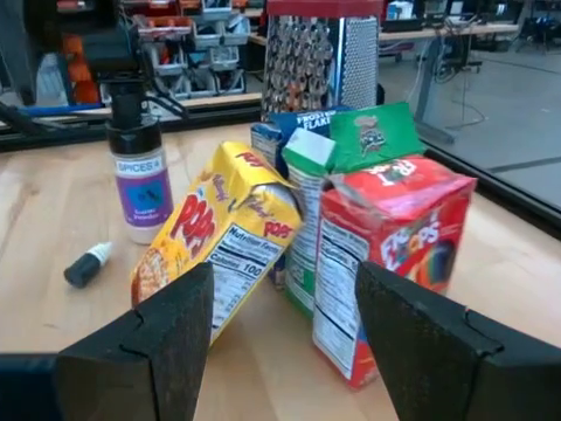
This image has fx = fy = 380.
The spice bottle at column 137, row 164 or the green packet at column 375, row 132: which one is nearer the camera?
The green packet.
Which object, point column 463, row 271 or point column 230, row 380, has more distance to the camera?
Point column 463, row 271.
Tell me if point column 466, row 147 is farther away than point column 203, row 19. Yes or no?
Yes.
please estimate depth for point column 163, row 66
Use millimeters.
2029 millimetres.
